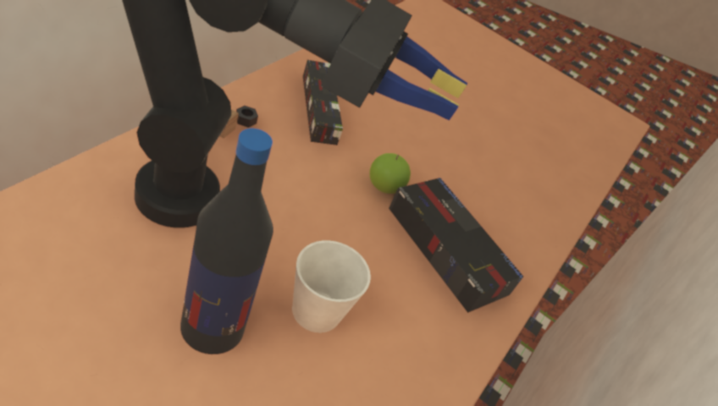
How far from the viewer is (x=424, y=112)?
1.214 metres

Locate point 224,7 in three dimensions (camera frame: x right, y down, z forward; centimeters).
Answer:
(-13.9, -20.2, 65.5)

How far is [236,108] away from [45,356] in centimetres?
51.5

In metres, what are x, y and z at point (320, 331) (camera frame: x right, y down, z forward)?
(-0.048, 0.163, 0.799)

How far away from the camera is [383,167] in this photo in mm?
980

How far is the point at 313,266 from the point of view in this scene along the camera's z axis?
80.8 cm

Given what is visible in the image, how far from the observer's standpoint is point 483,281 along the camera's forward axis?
2.882 ft

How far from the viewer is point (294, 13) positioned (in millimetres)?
652

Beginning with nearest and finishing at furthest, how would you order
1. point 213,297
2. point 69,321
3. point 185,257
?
1. point 213,297
2. point 69,321
3. point 185,257

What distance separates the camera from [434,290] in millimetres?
905

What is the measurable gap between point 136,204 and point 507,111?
2.553 ft

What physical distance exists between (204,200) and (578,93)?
95.7 centimetres

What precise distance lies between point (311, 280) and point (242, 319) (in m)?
0.135

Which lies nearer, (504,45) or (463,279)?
(463,279)

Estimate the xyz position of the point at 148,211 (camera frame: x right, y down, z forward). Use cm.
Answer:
(-27.6, 1.1, 83.2)

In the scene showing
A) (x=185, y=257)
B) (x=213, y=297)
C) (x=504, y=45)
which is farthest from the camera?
(x=504, y=45)

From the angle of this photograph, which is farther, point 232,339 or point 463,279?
point 463,279

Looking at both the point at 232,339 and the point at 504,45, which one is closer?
the point at 232,339

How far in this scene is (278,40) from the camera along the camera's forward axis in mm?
1683

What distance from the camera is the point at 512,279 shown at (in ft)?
2.943

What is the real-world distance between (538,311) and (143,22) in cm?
161.3

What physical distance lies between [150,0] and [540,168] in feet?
2.587

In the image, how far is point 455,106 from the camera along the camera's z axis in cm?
67.0
